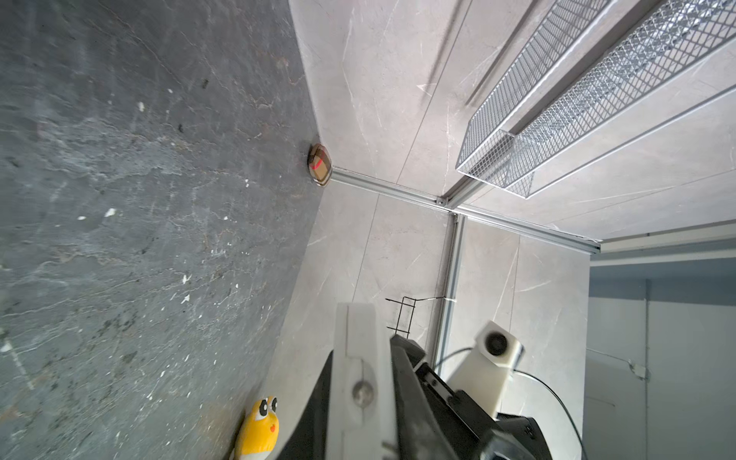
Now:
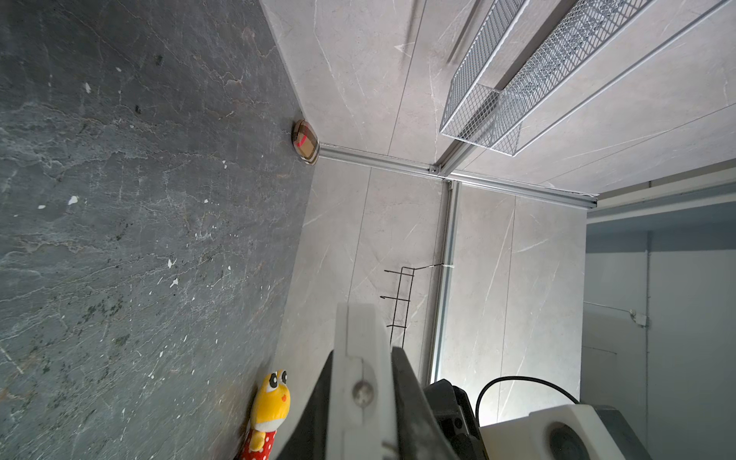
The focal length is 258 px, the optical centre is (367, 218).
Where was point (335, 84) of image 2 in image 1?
[354, 113]
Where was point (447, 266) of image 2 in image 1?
[449, 299]
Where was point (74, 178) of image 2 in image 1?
[115, 191]
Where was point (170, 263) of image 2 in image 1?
[185, 279]
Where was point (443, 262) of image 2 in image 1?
[445, 295]
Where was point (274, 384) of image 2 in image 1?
[263, 412]
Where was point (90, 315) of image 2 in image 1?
[105, 329]
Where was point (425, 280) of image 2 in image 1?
[426, 312]
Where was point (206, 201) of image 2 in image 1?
[226, 218]
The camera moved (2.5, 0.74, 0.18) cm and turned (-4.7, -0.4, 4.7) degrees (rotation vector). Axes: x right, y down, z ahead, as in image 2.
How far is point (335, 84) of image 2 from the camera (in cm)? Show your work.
Match in image 1: (354, 113)
Lens distortion: small, but non-square pixels can throw off triangulation
Depth by eye ≈ 54.8 cm
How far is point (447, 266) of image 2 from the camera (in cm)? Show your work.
Match in image 1: (449, 299)
Lens distortion: small
Corrected for the turn = (449, 299) rotated by (4.7, 0.4, -4.7) degrees = (455, 270)
Shift in x = 455 - 447 = 8 px, too small to triangulate
Depth by eye ≈ 82.5 cm
